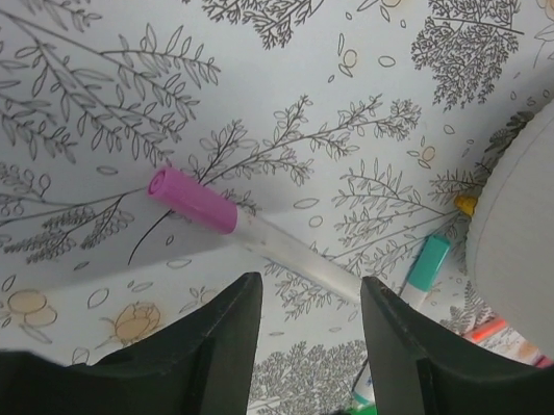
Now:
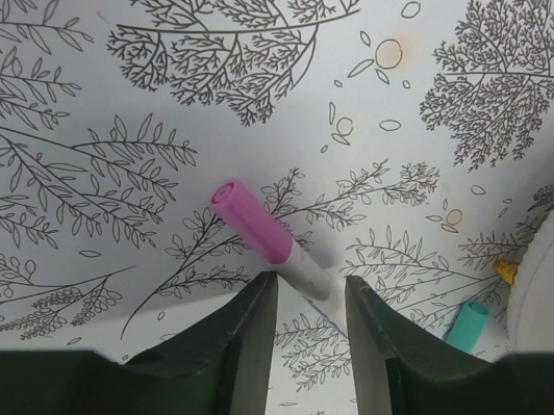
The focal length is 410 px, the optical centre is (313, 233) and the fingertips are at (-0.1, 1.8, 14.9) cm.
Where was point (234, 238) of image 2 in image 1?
[245, 161]
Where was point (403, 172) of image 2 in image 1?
[393, 107]
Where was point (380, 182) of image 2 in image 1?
[374, 115]
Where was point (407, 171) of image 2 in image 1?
[396, 106]
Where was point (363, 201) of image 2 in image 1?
[359, 132]
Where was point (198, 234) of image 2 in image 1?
[213, 156]
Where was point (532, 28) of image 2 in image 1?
out of view
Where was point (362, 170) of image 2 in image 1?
[360, 102]
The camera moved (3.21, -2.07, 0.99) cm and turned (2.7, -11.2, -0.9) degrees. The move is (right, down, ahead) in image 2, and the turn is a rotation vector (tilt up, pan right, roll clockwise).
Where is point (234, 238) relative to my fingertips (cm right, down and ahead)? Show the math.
Same point in image 1: (245, 161)
Lens distortion: small
With the camera's turn undone = (245, 161) rotated by (-2.7, 11.2, 0.9) degrees = (327, 181)
Parallax in x = 327 - 234 = 93 px
Pixels from centre = 327 - 313 = 14 px
Depth = (focal length * move right - pixels from centre * move ahead) / parallax = (410 * 3.21 - 14 * 0.99) / 93 = (1316.1 - 13.86) / 93 = 1302.24 / 93 = 14.0 cm
Right of the camera = (x - centre x) * depth / focal length = (234 - 313) * 14.0 / 410 = -2.7 cm
Down from the camera = (y - centre y) * depth / focal length = (238 - 233) * 14.0 / 410 = 0.2 cm
Offset = (right, down, depth) - fingertips = (-2.7, 0.2, 14.0) - (-0.1, 1.8, 14.9) = (-2.6, -1.6, -0.9) cm
Between the fingers? maybe
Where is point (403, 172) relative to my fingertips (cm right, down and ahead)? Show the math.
Same point in image 1: (393, 107)
Lens distortion: small
With the camera's turn undone = (393, 107) rotated by (-2.7, 11.2, 0.9) degrees = (481, 123)
Parallax in x = 481 - 403 = 78 px
Pixels from centre = 481 - 313 = 168 px
Depth = (focal length * move right - pixels from centre * move ahead) / parallax = (410 * 3.21 - 168 * 0.99) / 78 = (1316.1 - 166.32) / 78 = 1149.78 / 78 = 14.7 cm
Right of the camera = (x - centre x) * depth / focal length = (403 - 313) * 14.7 / 410 = 3.2 cm
Down from the camera = (y - centre y) * depth / focal length = (172 - 233) * 14.7 / 410 = -2.2 cm
Offset = (right, down, depth) - fingertips = (3.2, -2.2, 14.7) - (-0.1, 1.8, 14.9) = (3.3, -4.0, -0.2) cm
Between the fingers? no
